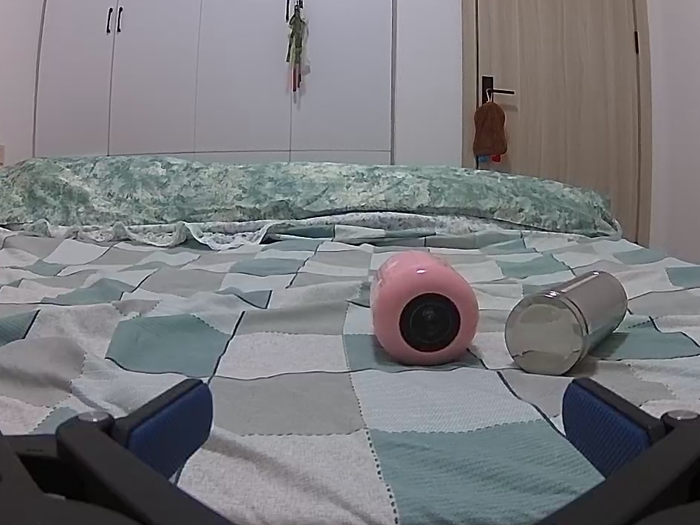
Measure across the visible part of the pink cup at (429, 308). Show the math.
Real size ≈ 8.1 cm
Edge pixels: (371, 308), (478, 308)
Size in the image = 478 - 371 = 107 px
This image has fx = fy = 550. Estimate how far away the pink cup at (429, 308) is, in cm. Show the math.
Distance from the camera = focal length · real size / size in the image = 550 · 8.1 / 107 = 41.6 cm
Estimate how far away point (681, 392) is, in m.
0.318
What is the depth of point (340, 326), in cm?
51.4
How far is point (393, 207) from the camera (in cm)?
114.8
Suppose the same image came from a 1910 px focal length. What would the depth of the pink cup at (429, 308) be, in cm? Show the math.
Distance from the camera = focal length · real size / size in the image = 1910 · 8.1 / 107 = 144.6 cm
